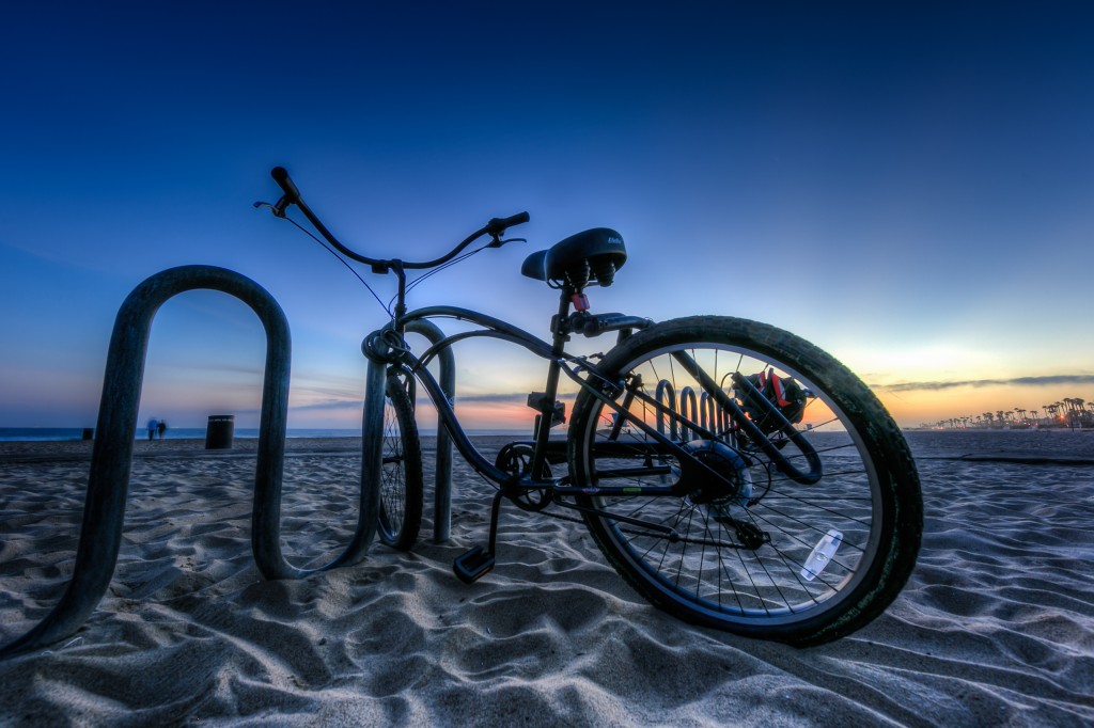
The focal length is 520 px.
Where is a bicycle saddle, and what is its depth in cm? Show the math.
Location: (579, 259)
Edge pixels: (520, 271), (626, 249)
Span in the image = √((626 - 520)² + (271 - 249)²) = 108 px
True span ≈ 22.3 cm
Depth = focal length · true span / span in the image = 520 · 22.3 / 108 = 107.4 cm
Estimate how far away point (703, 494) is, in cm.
98.6
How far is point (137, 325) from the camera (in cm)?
94.4
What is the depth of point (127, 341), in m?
0.934
